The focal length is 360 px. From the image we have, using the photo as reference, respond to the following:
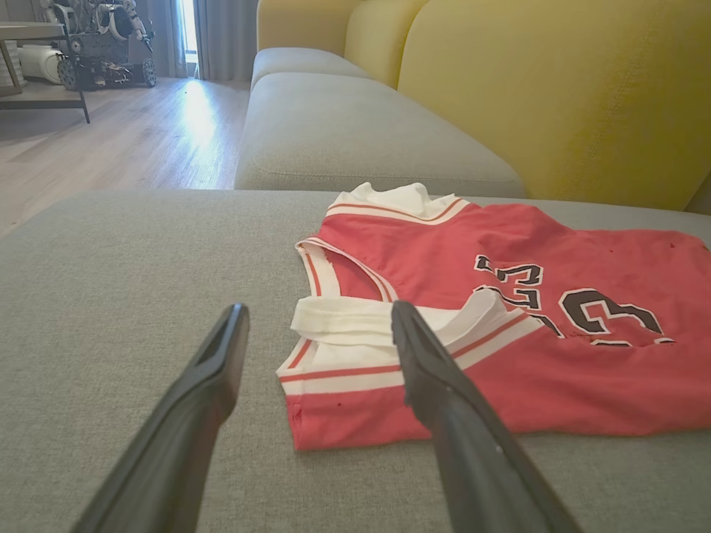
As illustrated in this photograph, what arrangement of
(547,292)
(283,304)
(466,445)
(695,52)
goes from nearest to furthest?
(466,445), (283,304), (547,292), (695,52)

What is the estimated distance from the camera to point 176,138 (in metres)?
1.786

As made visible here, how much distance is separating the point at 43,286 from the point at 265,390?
21.1 cm

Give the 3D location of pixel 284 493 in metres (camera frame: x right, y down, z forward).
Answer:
(-0.035, 0.112, 0.170)

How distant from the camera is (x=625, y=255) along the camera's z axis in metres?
0.386

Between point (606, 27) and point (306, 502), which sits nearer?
point (306, 502)

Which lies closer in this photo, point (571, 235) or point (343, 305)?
point (343, 305)

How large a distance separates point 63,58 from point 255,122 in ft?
9.007

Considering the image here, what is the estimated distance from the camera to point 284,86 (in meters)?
1.179

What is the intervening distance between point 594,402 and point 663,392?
0.135 feet

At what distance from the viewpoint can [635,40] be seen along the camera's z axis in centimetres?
60.6

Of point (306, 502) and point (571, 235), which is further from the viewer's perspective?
point (571, 235)

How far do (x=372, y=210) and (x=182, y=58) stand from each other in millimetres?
3711

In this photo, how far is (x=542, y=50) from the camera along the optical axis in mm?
777

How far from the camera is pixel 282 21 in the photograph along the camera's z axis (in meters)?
2.516

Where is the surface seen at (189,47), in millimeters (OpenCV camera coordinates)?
(-1494, -1988, 3171)

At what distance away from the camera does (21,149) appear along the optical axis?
1425 millimetres

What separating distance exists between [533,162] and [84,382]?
837mm

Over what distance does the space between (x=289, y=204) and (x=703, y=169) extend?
808mm

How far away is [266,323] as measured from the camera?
9.90 inches

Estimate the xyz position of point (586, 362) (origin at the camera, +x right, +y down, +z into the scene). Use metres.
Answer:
(0.147, 0.061, 0.241)

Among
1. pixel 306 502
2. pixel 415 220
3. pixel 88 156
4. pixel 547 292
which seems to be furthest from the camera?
pixel 88 156

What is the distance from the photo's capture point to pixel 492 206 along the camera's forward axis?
1.245ft
